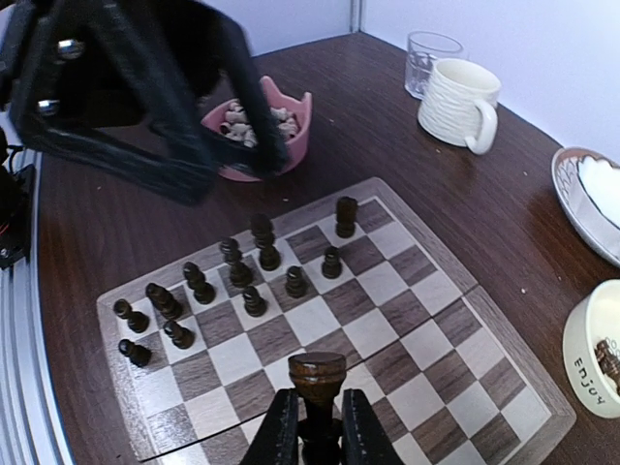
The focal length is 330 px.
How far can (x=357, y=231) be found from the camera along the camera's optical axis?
277 mm

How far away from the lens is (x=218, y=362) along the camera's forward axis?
0.208 m

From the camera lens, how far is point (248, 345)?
0.216 metres

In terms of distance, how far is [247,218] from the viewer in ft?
1.046

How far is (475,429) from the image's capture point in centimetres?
17.4

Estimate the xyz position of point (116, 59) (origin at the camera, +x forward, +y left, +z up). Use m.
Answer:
(0.069, 0.053, 0.046)

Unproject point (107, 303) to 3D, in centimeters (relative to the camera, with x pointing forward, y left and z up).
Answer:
(23.3, 17.4, -6.2)

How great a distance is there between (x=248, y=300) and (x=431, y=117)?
31.9cm

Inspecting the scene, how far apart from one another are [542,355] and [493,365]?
0.239 feet

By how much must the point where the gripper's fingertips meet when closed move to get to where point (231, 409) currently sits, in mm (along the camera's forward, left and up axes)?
(95, 56, -62)

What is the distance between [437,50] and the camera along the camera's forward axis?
388 millimetres

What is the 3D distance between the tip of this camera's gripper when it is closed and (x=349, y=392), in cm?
1.1

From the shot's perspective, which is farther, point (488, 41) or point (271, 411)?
point (488, 41)

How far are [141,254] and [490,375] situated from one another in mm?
321

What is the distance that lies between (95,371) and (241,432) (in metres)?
0.146

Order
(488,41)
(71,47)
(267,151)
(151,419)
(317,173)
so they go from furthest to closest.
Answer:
(488,41) > (317,173) > (151,419) > (267,151) > (71,47)

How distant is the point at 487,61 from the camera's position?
1.558 feet

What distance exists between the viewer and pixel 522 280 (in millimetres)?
269

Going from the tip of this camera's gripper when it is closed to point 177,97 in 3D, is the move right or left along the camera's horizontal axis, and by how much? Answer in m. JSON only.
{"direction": "left", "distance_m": 0.037}

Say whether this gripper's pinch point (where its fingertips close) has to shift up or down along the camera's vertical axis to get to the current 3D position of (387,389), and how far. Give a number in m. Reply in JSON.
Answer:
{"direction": "down", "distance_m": 0.051}

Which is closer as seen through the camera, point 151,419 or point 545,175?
point 151,419

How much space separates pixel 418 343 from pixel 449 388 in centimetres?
4.1

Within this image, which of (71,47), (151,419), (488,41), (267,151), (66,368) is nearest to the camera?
(71,47)

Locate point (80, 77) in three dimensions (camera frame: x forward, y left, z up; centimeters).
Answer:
(7.8, 7.5, 4.9)

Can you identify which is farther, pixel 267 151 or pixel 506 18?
pixel 506 18

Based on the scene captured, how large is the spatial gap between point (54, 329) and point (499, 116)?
0.643m

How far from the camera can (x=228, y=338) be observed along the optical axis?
0.718 ft
